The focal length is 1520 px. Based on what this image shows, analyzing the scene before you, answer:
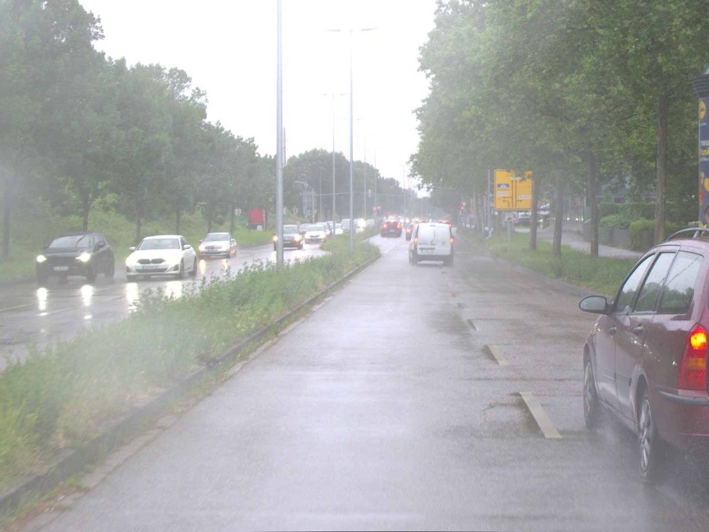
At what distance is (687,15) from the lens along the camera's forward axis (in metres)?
35.0

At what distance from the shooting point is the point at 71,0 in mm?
61851

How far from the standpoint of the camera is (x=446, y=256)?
6345 cm

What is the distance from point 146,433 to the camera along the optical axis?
35.5ft

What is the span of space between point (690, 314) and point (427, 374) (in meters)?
8.03

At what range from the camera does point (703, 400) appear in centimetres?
781

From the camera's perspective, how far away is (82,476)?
8.93m

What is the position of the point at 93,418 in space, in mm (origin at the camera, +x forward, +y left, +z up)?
(9843, 1690, -978)

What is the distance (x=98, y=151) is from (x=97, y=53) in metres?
3.98

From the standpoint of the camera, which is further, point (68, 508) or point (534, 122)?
point (534, 122)

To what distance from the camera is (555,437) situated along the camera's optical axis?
1102 centimetres

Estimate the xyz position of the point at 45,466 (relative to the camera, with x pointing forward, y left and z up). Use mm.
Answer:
(8441, 1711, -1105)

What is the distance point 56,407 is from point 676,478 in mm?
3563

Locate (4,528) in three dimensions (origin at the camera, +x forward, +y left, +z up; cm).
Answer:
(724, 166, -124)

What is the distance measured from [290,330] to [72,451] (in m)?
12.4

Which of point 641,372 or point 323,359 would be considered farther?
point 323,359

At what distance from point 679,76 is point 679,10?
8.35 ft

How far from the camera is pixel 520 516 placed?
8060 millimetres

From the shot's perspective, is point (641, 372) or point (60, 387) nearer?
point (641, 372)

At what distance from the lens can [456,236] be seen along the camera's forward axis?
208 feet

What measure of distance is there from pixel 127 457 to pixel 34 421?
4.26 ft

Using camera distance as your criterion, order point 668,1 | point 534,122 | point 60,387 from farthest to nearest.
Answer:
1. point 534,122
2. point 668,1
3. point 60,387

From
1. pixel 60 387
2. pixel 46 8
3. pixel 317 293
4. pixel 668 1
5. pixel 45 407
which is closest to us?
pixel 45 407
